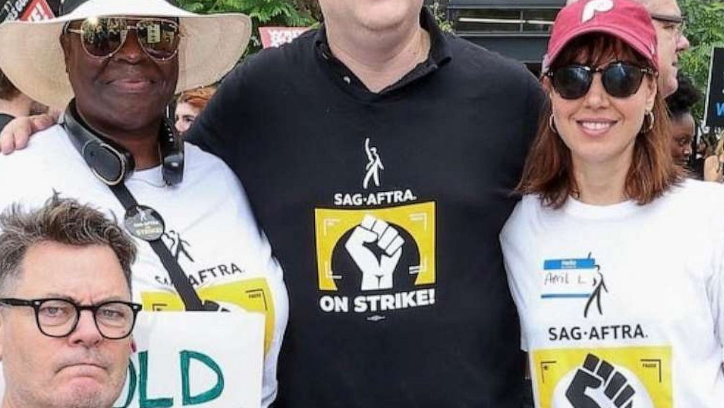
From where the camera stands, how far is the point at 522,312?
2244 mm

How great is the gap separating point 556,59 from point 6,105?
3.16 metres

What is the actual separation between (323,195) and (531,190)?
0.56 m

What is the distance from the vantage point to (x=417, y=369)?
2.29 metres

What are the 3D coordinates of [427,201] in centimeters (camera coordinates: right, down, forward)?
(18, -1, 229)

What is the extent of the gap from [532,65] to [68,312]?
12756 millimetres

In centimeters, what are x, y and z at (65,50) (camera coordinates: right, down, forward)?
(-84, -43, 231)

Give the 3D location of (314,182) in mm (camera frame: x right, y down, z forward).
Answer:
(-134, -59, 2337)

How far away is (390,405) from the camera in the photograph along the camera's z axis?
90.7 inches

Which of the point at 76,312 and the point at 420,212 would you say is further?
the point at 420,212

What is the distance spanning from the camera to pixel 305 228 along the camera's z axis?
7.65ft

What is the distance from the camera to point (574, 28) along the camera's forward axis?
2.11m

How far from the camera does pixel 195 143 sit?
103 inches

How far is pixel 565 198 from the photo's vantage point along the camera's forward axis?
2.20 metres

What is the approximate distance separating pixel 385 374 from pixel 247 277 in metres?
0.46

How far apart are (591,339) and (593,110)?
0.56 metres

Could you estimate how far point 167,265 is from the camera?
2.16 meters

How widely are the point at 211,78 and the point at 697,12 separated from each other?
10.1m

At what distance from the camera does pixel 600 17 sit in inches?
82.6

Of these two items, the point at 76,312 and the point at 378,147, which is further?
the point at 378,147
